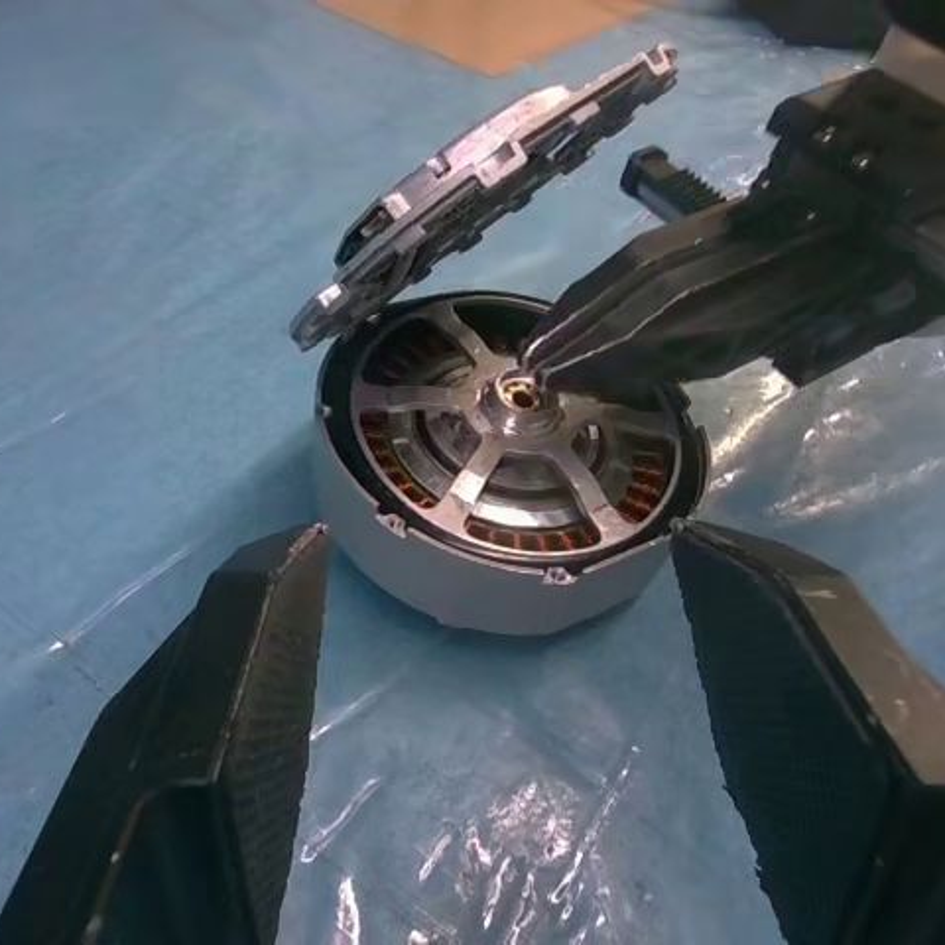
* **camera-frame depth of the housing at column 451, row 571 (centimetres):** 15.8
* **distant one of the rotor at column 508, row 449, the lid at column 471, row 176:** rotor
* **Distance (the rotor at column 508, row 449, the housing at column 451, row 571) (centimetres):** 3.1
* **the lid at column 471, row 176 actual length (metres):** 0.084
